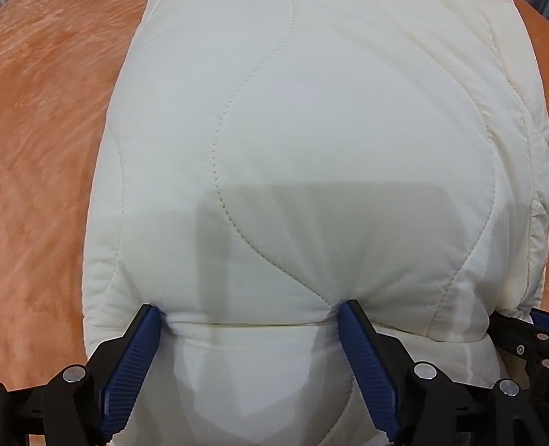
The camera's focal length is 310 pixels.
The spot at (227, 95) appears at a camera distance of 102 millimetres.
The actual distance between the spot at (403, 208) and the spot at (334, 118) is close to 38 millimetres.
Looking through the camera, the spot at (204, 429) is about 97 millimetres away.
